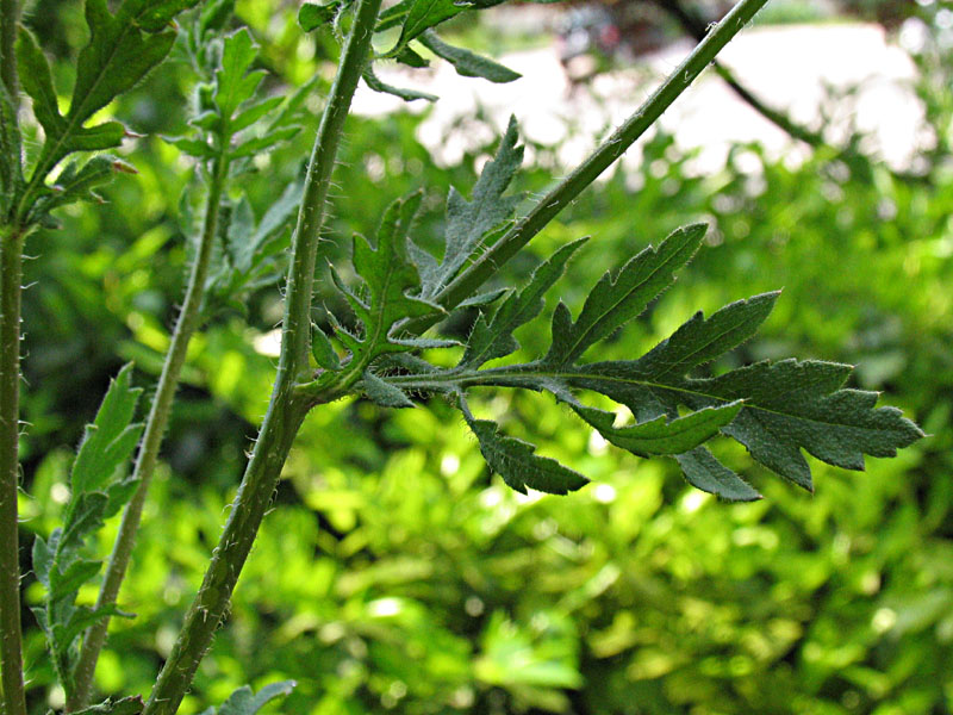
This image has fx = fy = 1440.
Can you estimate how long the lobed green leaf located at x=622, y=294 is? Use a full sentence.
Taking its longest dimension, the lobed green leaf located at x=622, y=294 measures about 36mm.

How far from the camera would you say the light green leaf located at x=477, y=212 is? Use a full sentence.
The picture puts the light green leaf located at x=477, y=212 at a depth of 260mm.

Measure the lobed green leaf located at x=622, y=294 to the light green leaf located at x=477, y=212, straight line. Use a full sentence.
The Euclidean distance from the lobed green leaf located at x=622, y=294 to the light green leaf located at x=477, y=212 measures 33mm.

